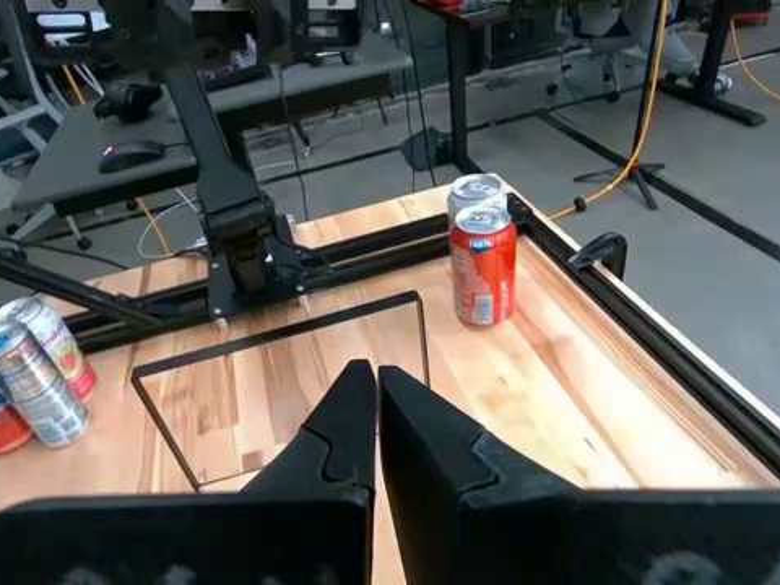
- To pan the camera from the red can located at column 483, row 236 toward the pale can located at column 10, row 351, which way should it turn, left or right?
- Left
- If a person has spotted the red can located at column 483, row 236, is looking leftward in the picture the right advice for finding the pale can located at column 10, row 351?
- Yes
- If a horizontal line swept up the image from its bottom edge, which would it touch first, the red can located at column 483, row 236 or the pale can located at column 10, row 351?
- The pale can
